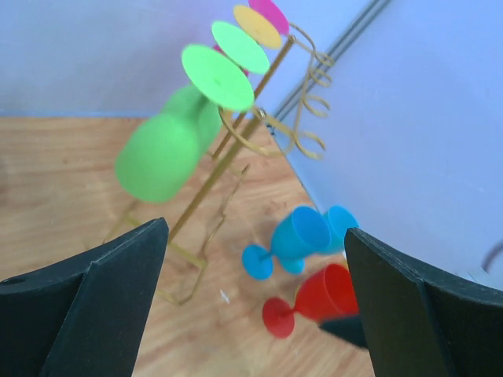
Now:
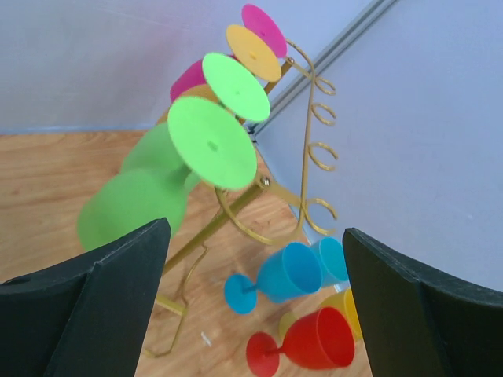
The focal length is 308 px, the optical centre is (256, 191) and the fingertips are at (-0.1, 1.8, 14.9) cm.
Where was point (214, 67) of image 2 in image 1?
[221, 31]
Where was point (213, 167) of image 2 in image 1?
[217, 92]
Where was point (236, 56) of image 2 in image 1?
[241, 28]
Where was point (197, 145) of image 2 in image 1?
[205, 78]
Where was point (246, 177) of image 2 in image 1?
[243, 105]
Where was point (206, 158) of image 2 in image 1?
[212, 87]
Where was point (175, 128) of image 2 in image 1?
[188, 64]
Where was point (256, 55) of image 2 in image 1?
[260, 29]
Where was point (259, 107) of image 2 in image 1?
[260, 63]
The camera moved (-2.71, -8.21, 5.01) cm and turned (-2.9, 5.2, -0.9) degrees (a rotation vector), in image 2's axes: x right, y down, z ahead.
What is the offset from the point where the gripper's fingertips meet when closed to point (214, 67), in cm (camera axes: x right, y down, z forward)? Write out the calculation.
Same point in image 1: (221, 31)
Lens distortion: small
Without the rotation = (221, 31) rotated by (2.9, -5.2, 0.9) degrees = (194, 7)
Shift in y = 7 - 67 = -60 px
Pixels from centre = 7 - 191 = -184 px
Depth = (focal length * move down - pixels from centre * move ahead) / shift = (308 * (-8.21) - (-184) * 5.01) / (-60) = (-2528.68 - (-921.84)) / (-60) = -1606.84 / (-60) = 26.8 cm
Right of the camera = (x - centre x) * depth / focal length = (214 - 256) * 26.8 / 308 = -3.7 cm
Down from the camera = (y - centre y) * depth / focal length = (67 - 191) * 26.8 / 308 = -10.8 cm
Offset = (right, down, depth) - fingertips = (-3.7, -10.8, 26.8) - (-0.1, 1.8, 14.9) = (-3.6, -12.6, 11.9) cm
Would the fingertips close on that exact spot? no
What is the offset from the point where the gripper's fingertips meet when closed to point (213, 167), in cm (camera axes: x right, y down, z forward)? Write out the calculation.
Same point in image 1: (217, 92)
Lens distortion: small
Without the rotation = (217, 92) rotated by (2.9, -5.2, 0.9) degrees = (189, 72)
Shift in y = 72 - 167 = -95 px
Pixels from centre = 72 - 191 = -119 px
Depth = (focal length * move down - pixels from centre * move ahead) / shift = (308 * (-8.21) - (-119) * 5.01) / (-95) = (-2528.68 - (-596.19)) / (-95) = -1932.49 / (-95) = 20.3 cm
Right of the camera = (x - centre x) * depth / focal length = (213 - 256) * 20.3 / 308 = -2.8 cm
Down from the camera = (y - centre y) * depth / focal length = (167 - 191) * 20.3 / 308 = -1.6 cm
Offset = (right, down, depth) - fingertips = (-2.8, -1.6, 20.3) - (-0.1, 1.8, 14.9) = (-2.7, -3.4, 5.4) cm
Would the fingertips close on that exact spot? no
